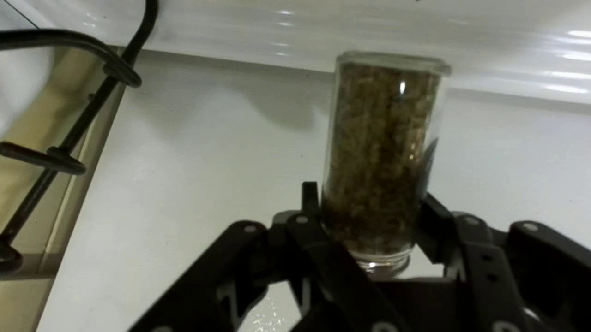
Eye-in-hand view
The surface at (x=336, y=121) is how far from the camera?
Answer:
5.0 inches.
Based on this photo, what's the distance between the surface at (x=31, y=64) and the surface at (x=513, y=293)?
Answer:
11.5 inches.
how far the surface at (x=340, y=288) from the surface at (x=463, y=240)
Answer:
1.9 inches.
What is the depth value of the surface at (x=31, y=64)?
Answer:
9.0 inches.
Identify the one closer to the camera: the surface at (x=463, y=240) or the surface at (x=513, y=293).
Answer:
The surface at (x=513, y=293).
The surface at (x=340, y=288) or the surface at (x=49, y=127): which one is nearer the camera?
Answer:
The surface at (x=340, y=288).
